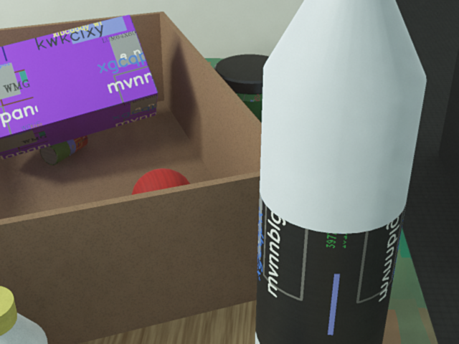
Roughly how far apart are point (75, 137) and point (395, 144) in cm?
45.1

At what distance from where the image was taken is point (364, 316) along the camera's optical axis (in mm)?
404

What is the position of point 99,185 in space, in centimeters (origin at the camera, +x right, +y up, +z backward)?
(-13.6, -1.4, -69.2)

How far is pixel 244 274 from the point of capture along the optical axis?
528 millimetres

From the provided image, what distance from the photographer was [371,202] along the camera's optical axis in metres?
0.358

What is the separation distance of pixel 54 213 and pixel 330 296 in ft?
0.623

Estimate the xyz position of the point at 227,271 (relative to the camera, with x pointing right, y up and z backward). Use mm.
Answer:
(-1, -79, -520)

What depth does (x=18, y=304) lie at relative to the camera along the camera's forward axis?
46.7cm

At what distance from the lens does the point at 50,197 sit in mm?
672

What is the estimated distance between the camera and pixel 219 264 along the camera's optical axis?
513mm

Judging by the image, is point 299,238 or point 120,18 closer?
point 299,238

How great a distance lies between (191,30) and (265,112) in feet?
2.147

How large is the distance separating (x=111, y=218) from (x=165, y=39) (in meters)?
0.396

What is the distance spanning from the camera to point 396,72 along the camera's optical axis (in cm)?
33.0

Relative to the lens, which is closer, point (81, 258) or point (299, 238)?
point (299, 238)

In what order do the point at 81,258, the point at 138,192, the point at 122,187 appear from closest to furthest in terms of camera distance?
the point at 81,258, the point at 138,192, the point at 122,187

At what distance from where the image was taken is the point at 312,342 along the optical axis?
1.348 feet

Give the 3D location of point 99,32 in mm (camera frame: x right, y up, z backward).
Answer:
(-135, 145, -688)

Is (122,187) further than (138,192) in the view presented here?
Yes

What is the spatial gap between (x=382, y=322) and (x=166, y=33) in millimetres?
483

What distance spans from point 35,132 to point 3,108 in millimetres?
37

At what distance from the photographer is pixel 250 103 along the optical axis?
67.6 cm

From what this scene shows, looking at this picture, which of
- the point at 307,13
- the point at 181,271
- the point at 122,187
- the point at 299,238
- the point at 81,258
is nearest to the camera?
the point at 307,13
